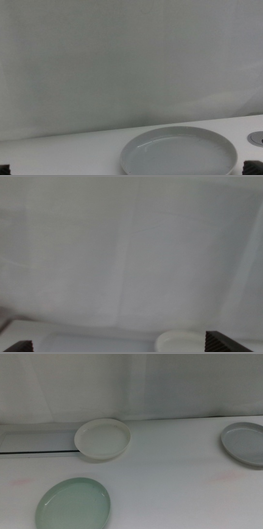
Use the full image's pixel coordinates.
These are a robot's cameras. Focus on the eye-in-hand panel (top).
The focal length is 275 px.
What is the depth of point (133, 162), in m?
0.476
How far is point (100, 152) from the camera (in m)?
0.531
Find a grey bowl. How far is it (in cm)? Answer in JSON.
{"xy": [179, 159], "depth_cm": 46.2}
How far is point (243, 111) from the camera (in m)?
0.622
